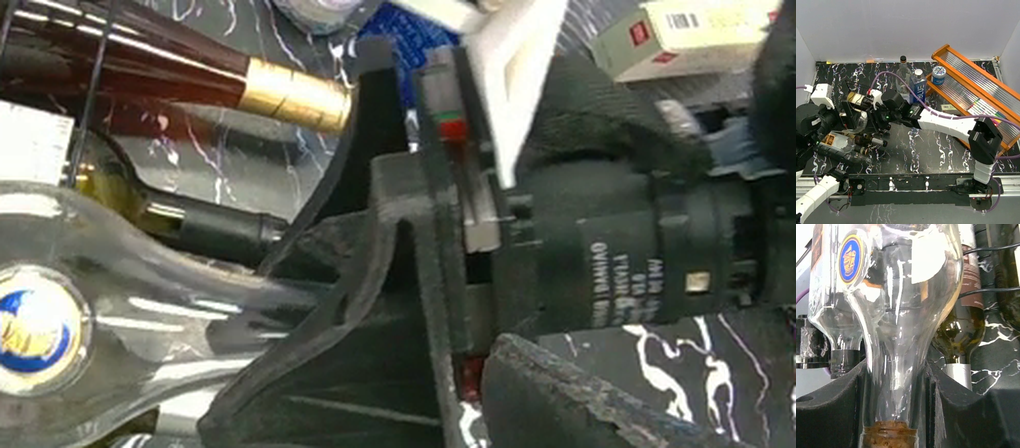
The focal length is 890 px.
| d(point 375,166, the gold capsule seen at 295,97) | 10.7 inches |
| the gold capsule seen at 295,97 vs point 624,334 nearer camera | the gold capsule seen at 295,97 |
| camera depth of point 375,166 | 8.3 inches |
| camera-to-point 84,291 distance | 8.7 inches |
